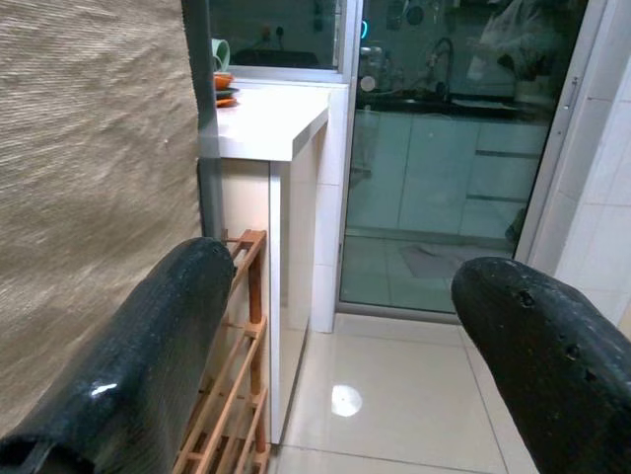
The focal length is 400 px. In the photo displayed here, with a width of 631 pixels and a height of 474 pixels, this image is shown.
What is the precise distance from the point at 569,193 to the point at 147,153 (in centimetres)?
102.2

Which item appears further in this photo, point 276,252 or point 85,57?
point 276,252

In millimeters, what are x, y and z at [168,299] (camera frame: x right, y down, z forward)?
(-25, 12, 69)

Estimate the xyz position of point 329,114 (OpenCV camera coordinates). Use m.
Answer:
(0.038, -0.290, 0.994)

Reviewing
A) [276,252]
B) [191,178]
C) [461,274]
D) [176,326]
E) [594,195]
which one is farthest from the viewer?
[594,195]

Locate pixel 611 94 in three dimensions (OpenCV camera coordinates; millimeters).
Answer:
(676, -308, 906)

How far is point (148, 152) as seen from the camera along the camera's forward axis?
312 mm

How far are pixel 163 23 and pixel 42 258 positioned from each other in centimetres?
21.1

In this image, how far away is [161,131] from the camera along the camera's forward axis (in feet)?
1.083

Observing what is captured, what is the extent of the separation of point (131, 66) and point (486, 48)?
0.967 m

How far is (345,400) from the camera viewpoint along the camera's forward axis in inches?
39.64

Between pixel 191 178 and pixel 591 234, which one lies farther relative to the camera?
pixel 591 234

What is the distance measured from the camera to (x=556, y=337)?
2.65 inches

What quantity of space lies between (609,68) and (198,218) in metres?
0.997

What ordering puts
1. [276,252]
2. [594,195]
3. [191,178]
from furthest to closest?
1. [594,195]
2. [276,252]
3. [191,178]

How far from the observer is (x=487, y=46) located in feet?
3.263

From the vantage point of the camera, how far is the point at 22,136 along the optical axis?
205mm

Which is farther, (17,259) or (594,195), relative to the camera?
(594,195)

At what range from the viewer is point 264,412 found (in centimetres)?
80.2

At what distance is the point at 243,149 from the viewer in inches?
23.52

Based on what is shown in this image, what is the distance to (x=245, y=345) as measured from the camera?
2.336ft

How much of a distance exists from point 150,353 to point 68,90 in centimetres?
23.0

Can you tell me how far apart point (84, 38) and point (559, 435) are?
29.1cm
